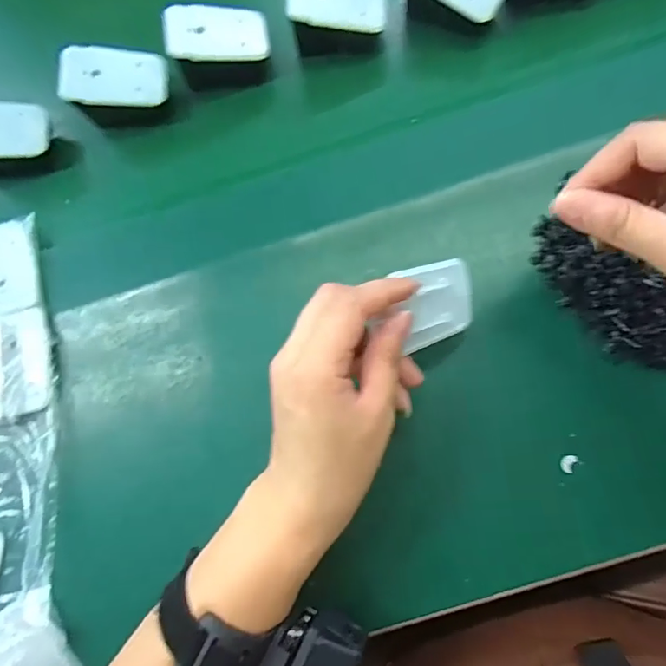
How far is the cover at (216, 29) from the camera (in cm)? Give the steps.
Edges: (163, 33), (268, 33)
Physical size: about 7.2 cm
Size in the image = 268 - 163 = 105 px
Focal length: about 500 px
Depth = focal length * physical size / size in the image = 500 * 7.2 / 105 = 34.3 cm
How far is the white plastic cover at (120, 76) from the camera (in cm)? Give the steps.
Edges: (58, 74), (168, 78)
Physical size: about 7.6 cm
Size in the image = sqrt((168 - 58)^2 + (78 - 74)^2) = 110 px
Depth = focal length * physical size / size in the image = 500 * 7.6 / 110 = 34.5 cm
